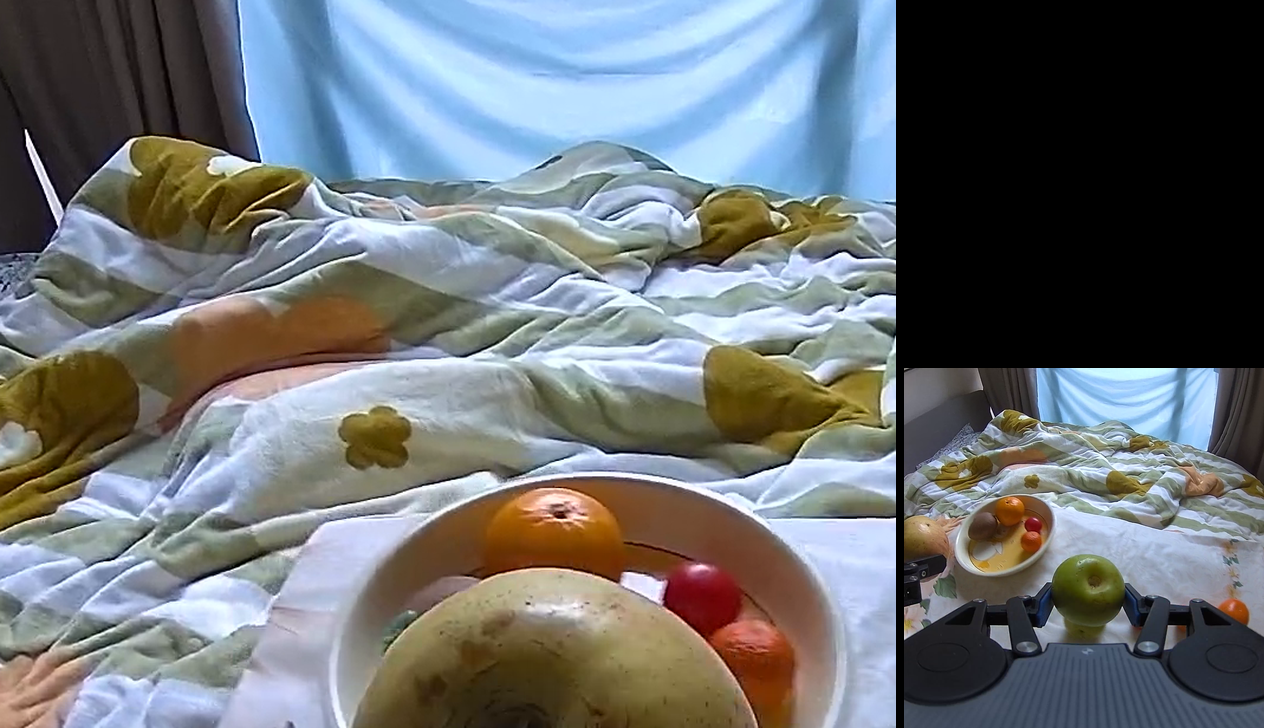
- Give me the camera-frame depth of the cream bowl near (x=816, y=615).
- 299 mm, roughly.
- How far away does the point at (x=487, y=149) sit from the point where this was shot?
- 1554 mm or so.
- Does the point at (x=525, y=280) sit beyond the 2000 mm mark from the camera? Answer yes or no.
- No
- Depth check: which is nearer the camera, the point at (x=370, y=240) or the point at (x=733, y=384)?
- It's the point at (x=733, y=384).
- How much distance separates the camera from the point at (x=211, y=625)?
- About 638 mm from the camera.
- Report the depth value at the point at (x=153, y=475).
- 846 mm or so.
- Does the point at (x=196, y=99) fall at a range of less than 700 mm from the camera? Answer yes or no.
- No
